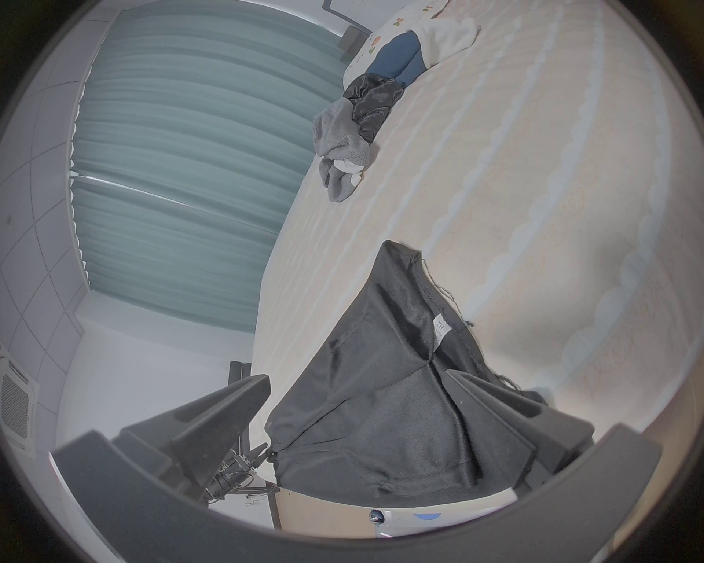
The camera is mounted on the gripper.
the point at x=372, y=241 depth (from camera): 273 mm
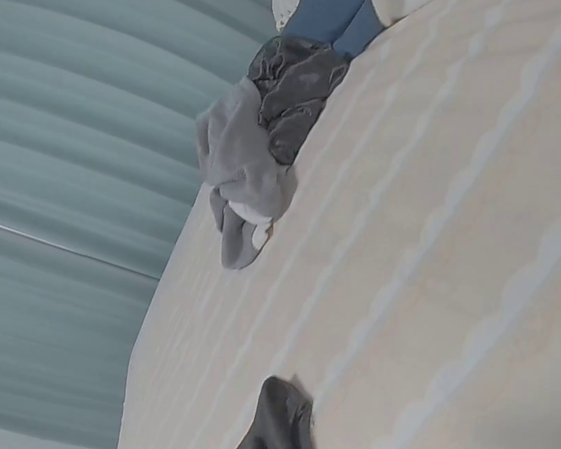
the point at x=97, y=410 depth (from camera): 2054 mm
